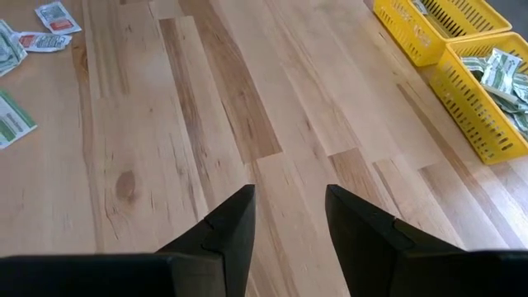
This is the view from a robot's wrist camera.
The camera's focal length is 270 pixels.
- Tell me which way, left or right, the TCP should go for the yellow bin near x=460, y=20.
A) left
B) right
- B
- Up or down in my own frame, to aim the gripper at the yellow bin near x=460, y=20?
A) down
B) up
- B
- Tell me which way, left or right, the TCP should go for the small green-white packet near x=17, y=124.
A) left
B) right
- A
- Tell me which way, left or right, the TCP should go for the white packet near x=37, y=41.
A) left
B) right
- A
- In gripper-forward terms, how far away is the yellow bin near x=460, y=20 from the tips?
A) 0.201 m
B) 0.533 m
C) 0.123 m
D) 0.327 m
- D
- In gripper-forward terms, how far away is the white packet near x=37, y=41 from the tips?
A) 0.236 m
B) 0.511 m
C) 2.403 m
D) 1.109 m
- A
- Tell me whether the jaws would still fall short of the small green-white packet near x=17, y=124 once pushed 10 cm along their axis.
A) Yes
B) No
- A
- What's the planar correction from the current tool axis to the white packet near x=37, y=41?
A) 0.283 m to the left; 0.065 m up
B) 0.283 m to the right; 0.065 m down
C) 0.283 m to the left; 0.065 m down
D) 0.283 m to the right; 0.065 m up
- A
